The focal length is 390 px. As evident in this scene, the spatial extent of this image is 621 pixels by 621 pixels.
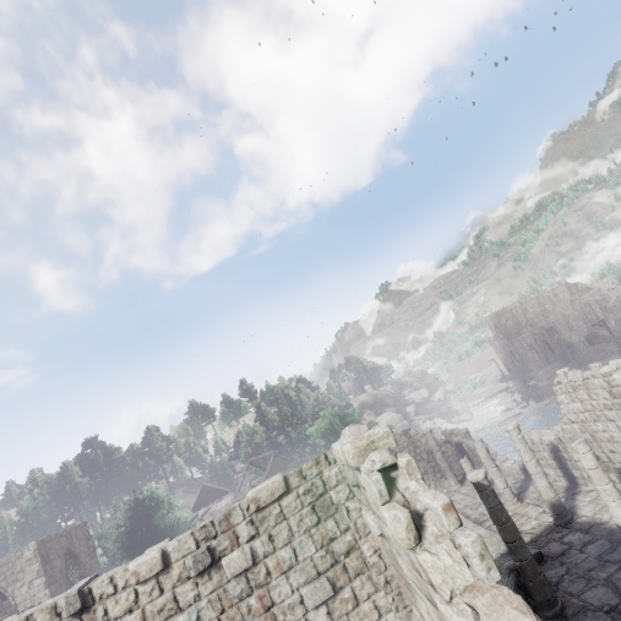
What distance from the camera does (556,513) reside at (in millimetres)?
14185

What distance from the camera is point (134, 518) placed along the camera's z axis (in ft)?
130

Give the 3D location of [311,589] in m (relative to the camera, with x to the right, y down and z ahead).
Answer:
(0.05, 5.50, 7.50)

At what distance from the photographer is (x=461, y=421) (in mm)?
62670

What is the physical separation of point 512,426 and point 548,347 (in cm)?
5520

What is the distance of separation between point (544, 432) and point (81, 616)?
18.7 metres

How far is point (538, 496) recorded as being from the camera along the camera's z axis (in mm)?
17411

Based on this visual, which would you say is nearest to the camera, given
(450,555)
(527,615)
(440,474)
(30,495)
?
(527,615)

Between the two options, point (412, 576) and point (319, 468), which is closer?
point (412, 576)

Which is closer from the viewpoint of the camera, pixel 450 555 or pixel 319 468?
pixel 450 555

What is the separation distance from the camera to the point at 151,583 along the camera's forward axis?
744 centimetres

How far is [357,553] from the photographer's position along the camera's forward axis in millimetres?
7805

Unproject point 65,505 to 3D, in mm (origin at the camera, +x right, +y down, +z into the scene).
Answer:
(-43031, 34809, 70630)

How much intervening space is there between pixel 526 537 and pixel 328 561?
447 inches

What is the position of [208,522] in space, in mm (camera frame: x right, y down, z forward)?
(-2006, 4279, 7823)

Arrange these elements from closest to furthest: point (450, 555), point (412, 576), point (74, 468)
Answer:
point (450, 555)
point (412, 576)
point (74, 468)

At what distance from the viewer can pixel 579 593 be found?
10.4 metres

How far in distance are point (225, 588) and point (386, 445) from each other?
4632 mm

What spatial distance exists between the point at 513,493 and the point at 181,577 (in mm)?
16143

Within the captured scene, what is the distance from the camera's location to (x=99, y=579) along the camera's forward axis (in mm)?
7525

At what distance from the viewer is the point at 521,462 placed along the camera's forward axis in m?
20.9

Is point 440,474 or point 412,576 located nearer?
point 412,576

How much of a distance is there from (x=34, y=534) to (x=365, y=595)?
78.6 meters
